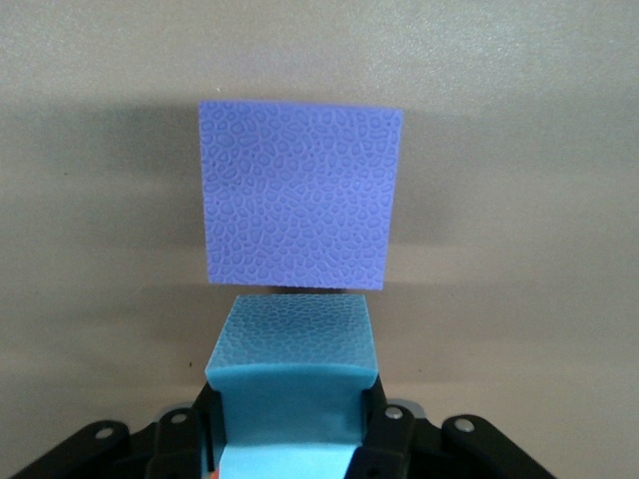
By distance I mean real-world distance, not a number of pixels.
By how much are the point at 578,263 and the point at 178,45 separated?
21.2 centimetres

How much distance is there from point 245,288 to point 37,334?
120 mm

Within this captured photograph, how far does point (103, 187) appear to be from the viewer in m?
0.179

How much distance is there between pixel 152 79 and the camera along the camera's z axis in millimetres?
162

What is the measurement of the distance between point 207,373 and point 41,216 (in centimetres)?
12.4

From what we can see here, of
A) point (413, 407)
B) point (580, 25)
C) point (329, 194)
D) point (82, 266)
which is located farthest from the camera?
point (413, 407)

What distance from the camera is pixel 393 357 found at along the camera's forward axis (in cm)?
21.3

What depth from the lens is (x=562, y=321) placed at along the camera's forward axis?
204 mm

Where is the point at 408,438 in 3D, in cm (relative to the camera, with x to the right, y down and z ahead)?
(2.4, 5.4, 10.5)

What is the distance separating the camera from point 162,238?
18.8cm

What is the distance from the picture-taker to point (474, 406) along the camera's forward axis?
226 millimetres

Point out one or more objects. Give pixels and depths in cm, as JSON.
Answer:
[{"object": "purple block", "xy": [296, 206], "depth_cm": 11.9}, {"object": "blue block", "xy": [291, 349], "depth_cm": 14.0}]

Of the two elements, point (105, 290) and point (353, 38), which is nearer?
point (353, 38)

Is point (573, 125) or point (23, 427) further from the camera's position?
point (23, 427)

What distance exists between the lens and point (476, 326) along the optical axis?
0.676 ft

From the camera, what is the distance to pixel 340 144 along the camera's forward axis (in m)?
0.113

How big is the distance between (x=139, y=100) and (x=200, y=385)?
0.509ft

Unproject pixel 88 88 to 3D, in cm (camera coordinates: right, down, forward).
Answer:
(-10.0, -6.5, 16.3)
